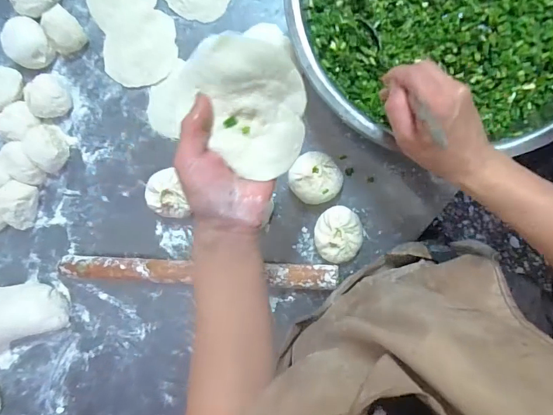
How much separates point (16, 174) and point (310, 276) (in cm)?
45.6

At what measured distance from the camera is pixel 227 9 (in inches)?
21.65

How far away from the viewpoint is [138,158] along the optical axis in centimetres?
59.4

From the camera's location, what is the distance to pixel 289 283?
1.717 ft

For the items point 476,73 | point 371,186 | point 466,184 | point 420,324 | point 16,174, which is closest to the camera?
point 420,324

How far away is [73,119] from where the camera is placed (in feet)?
1.989

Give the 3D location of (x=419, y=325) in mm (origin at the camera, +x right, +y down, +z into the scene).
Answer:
(95, 78, 246)

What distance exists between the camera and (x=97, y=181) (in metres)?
0.607

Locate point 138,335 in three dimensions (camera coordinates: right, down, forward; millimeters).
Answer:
(-208, 195, 609)

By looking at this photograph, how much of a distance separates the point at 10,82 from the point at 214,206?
50.0cm

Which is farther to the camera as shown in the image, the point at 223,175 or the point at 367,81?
the point at 367,81

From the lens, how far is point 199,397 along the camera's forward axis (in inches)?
13.36

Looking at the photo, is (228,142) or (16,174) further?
(16,174)

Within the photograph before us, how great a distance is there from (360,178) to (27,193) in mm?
496

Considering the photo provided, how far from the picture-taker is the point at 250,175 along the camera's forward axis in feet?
1.081

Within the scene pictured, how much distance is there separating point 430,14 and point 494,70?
119mm

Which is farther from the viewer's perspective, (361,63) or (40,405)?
(40,405)

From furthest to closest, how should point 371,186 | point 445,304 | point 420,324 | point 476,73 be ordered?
point 371,186
point 476,73
point 445,304
point 420,324

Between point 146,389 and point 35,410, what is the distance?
0.590 feet

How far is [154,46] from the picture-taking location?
568mm

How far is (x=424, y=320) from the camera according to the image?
0.251m

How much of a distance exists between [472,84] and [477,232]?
0.622ft

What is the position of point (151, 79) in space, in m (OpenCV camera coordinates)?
(-0.183, -0.190, 0.573)
